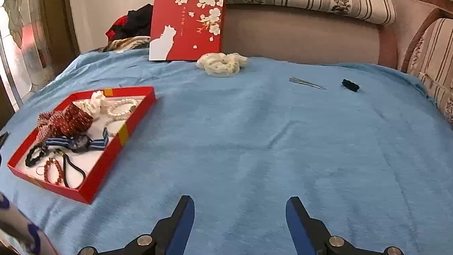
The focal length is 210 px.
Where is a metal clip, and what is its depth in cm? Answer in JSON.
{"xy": [306, 83], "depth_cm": 45.3}
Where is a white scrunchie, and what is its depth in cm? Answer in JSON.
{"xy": [221, 64], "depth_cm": 47.8}
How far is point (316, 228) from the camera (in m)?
0.084
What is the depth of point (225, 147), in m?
0.292
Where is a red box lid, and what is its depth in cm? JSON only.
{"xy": [188, 25], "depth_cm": 52.5}
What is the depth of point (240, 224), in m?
0.201
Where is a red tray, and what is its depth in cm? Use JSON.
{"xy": [132, 126], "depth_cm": 31.1}
